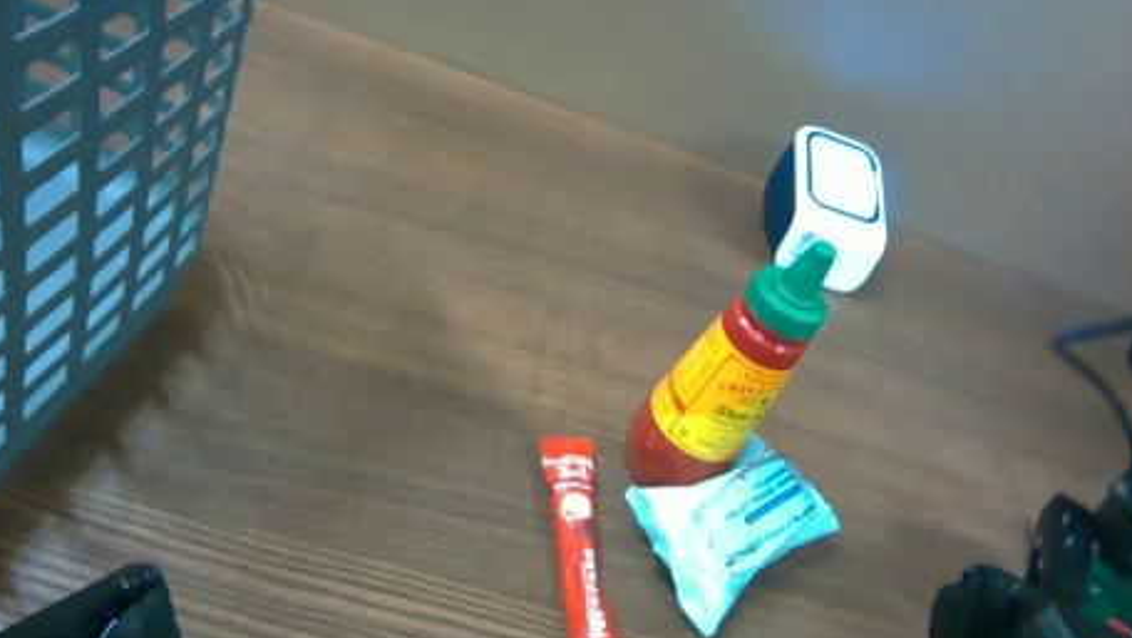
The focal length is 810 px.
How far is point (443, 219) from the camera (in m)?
0.591
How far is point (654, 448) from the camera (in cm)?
46.0
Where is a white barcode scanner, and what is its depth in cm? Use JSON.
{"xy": [822, 192], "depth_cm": 68.3}
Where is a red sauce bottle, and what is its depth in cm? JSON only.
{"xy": [711, 398], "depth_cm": 43.1}
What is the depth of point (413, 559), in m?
0.400
